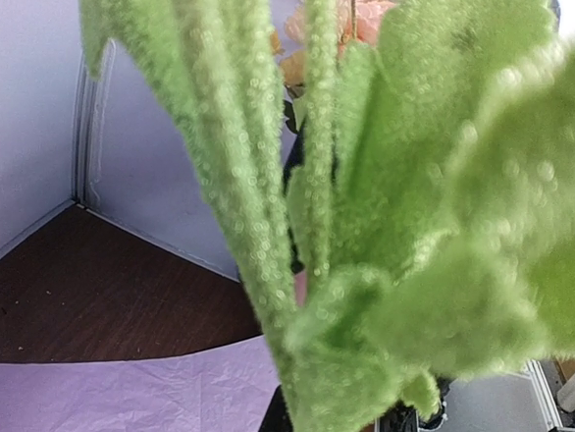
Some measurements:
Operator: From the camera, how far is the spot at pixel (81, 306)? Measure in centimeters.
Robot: Its depth is about 44.4cm.
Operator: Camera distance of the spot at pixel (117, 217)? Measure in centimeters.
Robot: Close to 70.0cm.
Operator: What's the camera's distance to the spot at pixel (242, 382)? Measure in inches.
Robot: The spot at pixel (242, 382) sits about 17.1in away.
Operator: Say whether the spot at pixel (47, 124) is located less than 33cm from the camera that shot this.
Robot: Nope
